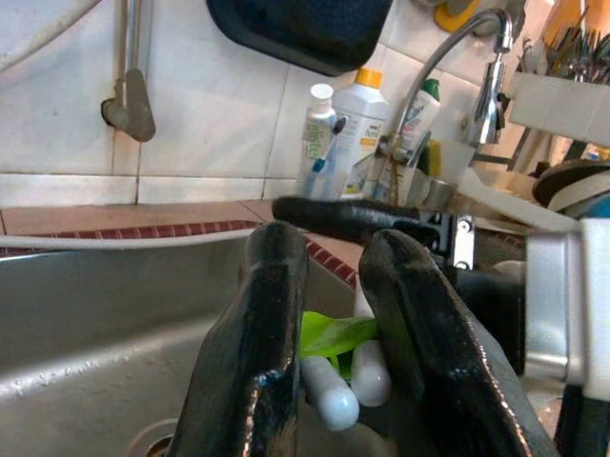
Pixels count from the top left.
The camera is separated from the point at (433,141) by 29 inches.
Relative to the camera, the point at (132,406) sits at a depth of 16 inches.
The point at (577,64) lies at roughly 29 inches from the camera.
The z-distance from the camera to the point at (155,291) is 17 inches.
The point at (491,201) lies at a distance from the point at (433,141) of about 7 inches.
